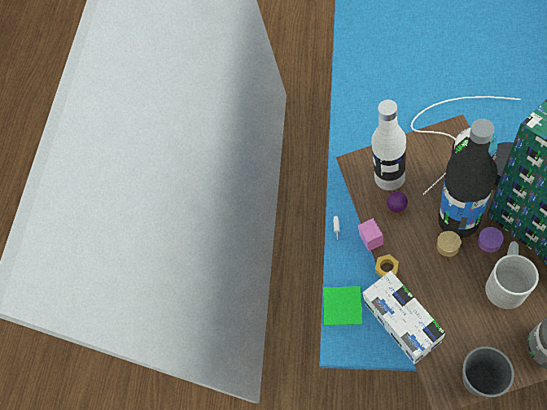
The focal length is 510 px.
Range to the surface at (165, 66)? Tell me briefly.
The surface at (165, 66) sits about 1.026 m away.
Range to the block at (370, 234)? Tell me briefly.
The block at (370, 234) sits about 0.901 m away.
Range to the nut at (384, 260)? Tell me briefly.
The nut at (384, 260) sits about 0.912 m away.
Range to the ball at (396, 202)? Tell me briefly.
The ball at (396, 202) sits about 0.930 m away.
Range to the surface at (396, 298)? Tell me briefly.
The surface at (396, 298) sits about 0.813 m away.
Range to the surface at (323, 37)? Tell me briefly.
The surface at (323, 37) sits about 2.270 m away.
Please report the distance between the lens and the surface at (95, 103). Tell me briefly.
Estimated at 0.787 m.
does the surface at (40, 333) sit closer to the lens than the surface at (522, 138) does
No.
